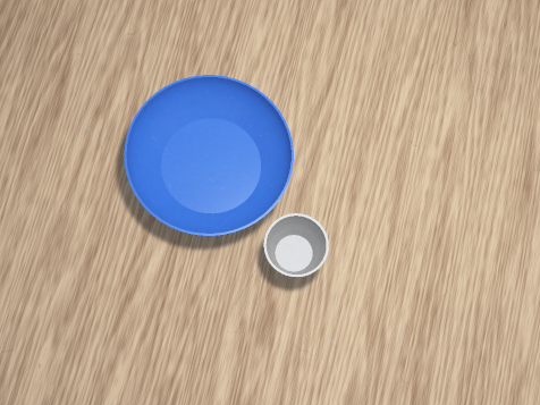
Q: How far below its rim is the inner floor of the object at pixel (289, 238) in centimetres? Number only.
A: 3.1
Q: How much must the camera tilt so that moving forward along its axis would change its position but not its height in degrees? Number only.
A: 75
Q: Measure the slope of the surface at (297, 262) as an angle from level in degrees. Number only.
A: 1
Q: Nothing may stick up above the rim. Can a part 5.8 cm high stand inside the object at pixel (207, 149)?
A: no
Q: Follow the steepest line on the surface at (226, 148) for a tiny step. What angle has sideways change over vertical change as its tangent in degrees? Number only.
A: 90
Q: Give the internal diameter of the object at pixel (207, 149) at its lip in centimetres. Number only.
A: 12.1
